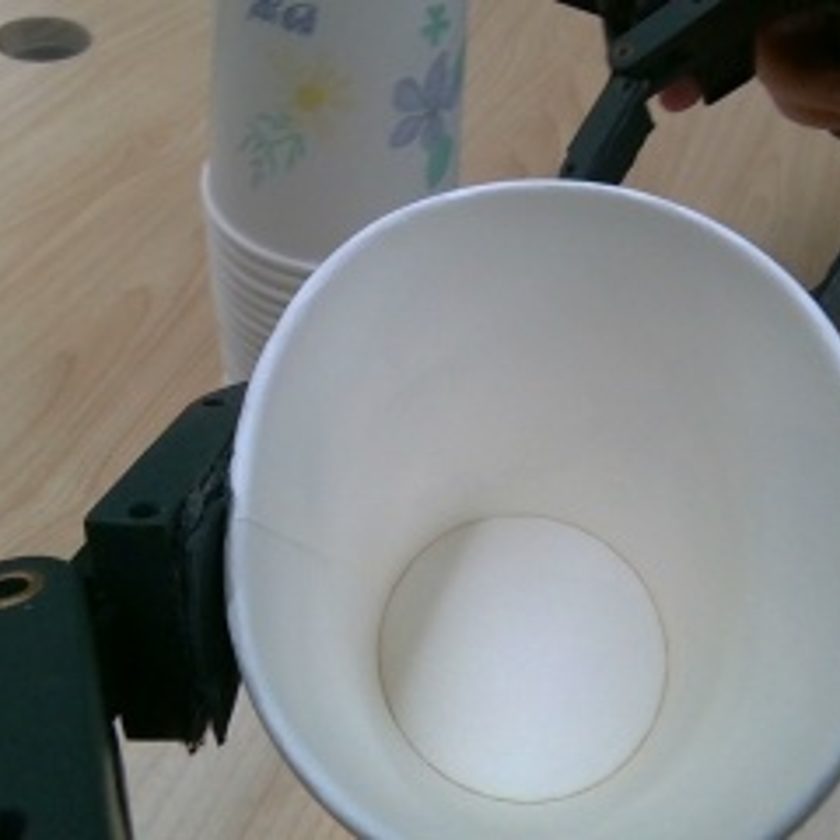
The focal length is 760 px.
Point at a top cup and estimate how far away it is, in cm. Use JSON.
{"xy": [337, 75], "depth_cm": 16.0}
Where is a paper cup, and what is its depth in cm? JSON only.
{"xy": [565, 565], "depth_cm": 11.9}
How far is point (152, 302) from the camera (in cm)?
30.4
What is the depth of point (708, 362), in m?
0.091
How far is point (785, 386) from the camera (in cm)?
8.5
